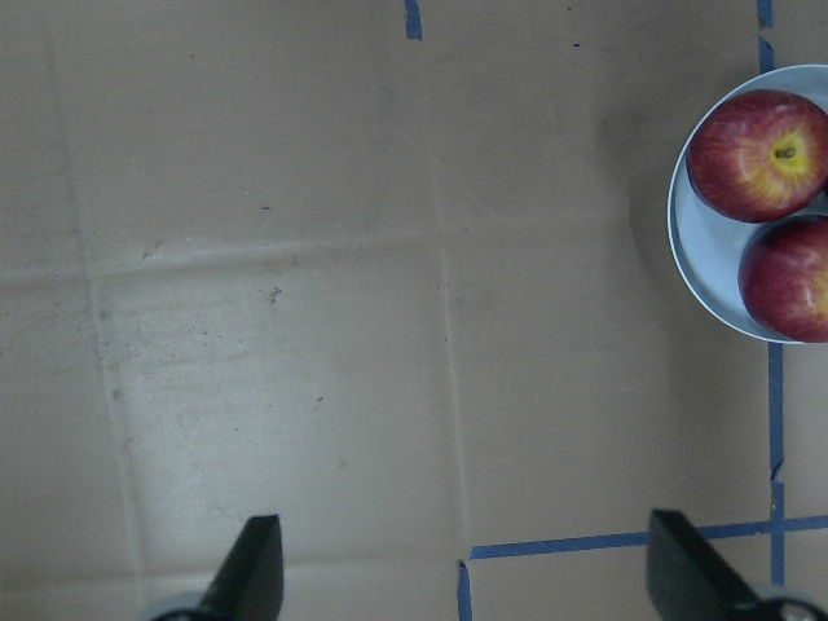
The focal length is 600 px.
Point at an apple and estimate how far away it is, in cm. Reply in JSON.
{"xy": [757, 154], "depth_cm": 34.1}
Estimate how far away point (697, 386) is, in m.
0.433
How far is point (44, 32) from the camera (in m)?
0.404
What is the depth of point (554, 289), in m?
0.424
